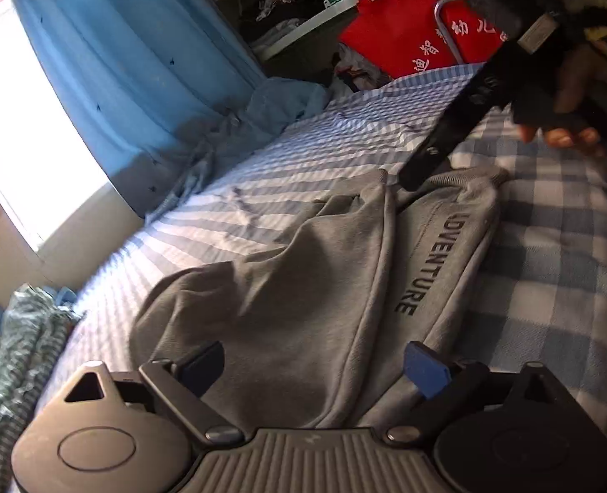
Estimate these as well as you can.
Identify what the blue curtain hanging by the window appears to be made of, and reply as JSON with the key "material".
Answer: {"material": "fabric"}
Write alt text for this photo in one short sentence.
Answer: A grey garment printed with "ADVENTURE" lies on a checked bed sheet in front of a gripper.
please estimate depth for the red bag @ x=397, y=35
Tell me briefly.
Answer: The red bag @ x=397, y=35 is at a depth of 65.8cm.
Estimate the distance between the camera and the spot at x=418, y=79. Answer in a sentence.
Answer: Relative to the camera, the spot at x=418, y=79 sits at a depth of 70.8cm.
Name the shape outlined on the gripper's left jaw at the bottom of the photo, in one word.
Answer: Oval
How far do you reckon the spot at x=73, y=196 is from the spot at x=412, y=14? Answer in a sentence.
Answer: The estimated distance from the spot at x=412, y=14 to the spot at x=73, y=196 is 144.0cm.
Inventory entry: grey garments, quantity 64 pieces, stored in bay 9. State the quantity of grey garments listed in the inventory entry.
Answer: 64 pieces
